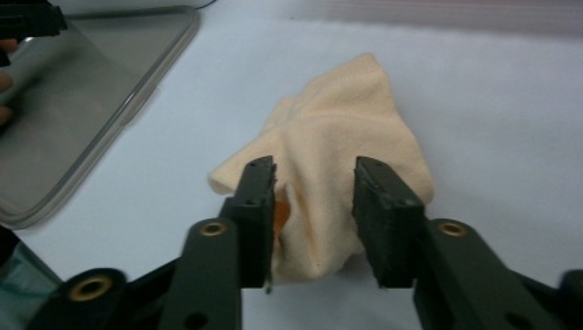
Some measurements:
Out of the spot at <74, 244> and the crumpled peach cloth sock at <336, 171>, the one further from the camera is the spot at <74, 244>.
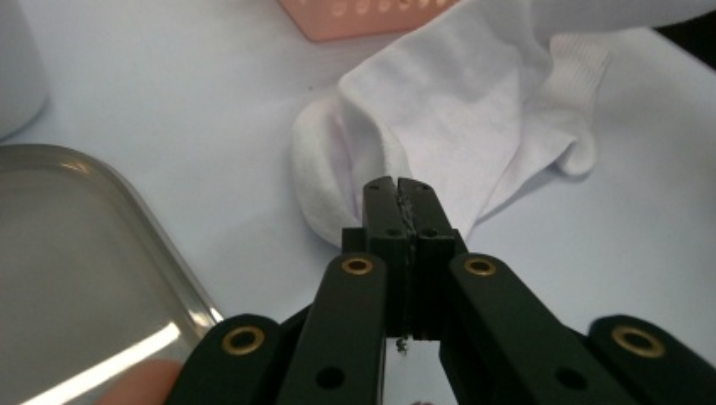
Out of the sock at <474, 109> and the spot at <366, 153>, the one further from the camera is the sock at <474, 109>.
